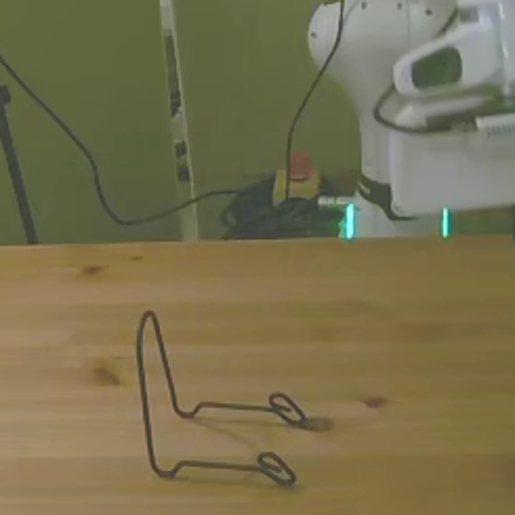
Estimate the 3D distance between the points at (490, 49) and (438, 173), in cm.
8.8
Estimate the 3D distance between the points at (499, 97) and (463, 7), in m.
0.059
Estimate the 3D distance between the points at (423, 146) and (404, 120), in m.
0.022
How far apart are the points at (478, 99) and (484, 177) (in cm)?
5.1
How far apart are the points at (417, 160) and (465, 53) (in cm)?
7.7
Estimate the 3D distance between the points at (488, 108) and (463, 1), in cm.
6.6
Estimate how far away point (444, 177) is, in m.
0.531
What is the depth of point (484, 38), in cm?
47.4
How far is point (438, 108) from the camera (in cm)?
50.6
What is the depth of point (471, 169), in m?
0.524
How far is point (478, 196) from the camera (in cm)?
52.9
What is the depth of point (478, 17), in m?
0.473
